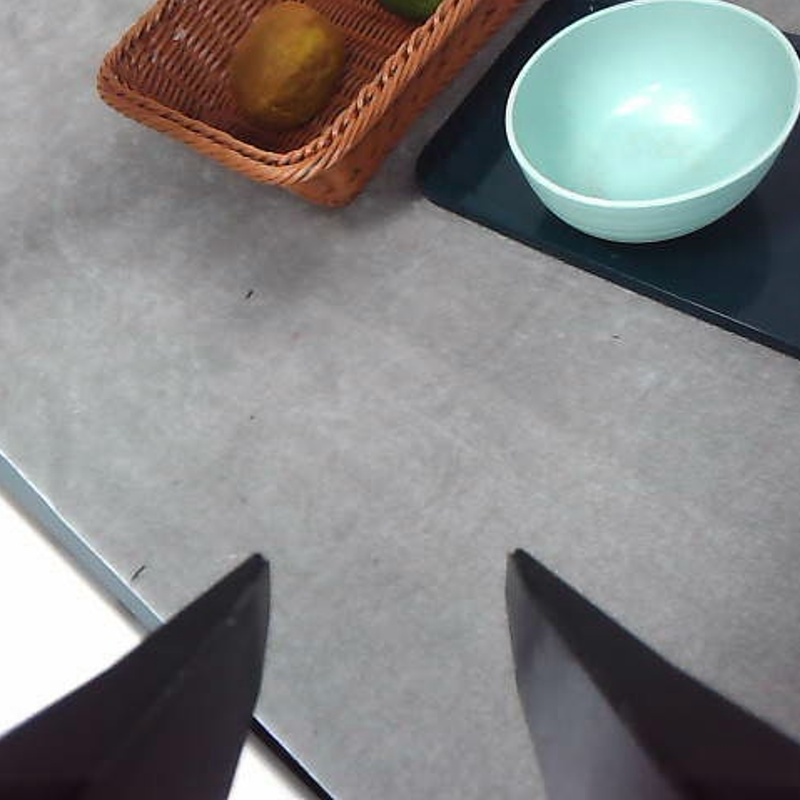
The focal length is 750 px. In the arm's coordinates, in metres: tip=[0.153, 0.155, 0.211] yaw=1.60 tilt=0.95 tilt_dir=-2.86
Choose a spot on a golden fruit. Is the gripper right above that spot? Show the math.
Golden fruit: pixel (289, 62)
Going straight down, the gripper lands at: (555, 729)
Gap right in the picture ≈ -0.098 m
Gap up in the picture ≈ 0.335 m
Picture right, in the arm's axes = (cos(yaw), sin(yaw)) = (cos(1.60), sin(1.60)) = (-0.029, 1.000)
Picture up, in the arm's axes = (-sin(yaw), cos(yaw)) = (-1.000, -0.029)
Move = gap right × picture right + gap up × picture up = -0.098 × (-0.029, 1.000) + 0.335 × (-1.000, -0.029) = (-0.332, -0.108) m
Target = tip + move = (0.153, 0.155) + (-0.332, -0.108) = (-0.179, 0.047) m
Length of the move = √((-0.332)² + (-0.108)²) = 0.349 m
Lined up (within 0.02 m)? 0.349 ≥ 0.02, so no
